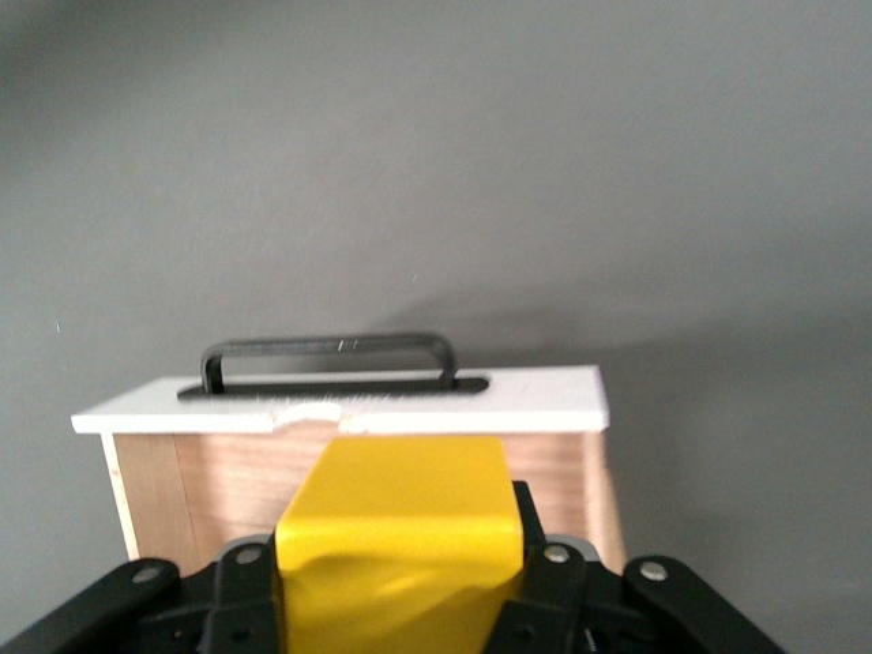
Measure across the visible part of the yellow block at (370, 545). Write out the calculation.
Physical size ~ 4.9 cm
Opposite edges: (277, 545), (522, 545)
Size in the image = 522 - 277 = 245 px
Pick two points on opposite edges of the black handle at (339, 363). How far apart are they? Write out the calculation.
Physical size ~ 15.9 cm
Opposite edges: (200, 366), (455, 362)
Size in the image = sqrt((455 - 200)**2 + (366 - 362)**2) = 255 px
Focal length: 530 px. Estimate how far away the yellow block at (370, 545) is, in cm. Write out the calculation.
Distance from the camera = focal length * physical size / size in the image = 530 * 4.9 / 245 = 10.6 cm
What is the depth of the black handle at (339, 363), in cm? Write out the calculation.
Distance from the camera = focal length * physical size / size in the image = 530 * 15.9 / 255 = 33.0 cm
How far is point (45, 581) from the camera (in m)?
0.613
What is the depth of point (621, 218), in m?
0.403
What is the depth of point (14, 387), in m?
0.551
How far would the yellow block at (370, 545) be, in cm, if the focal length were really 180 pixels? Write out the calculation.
Distance from the camera = focal length * physical size / size in the image = 180 * 4.9 / 245 = 3.6 cm
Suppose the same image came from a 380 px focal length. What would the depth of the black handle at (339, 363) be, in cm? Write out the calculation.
Distance from the camera = focal length * physical size / size in the image = 380 * 15.9 / 255 = 23.7 cm
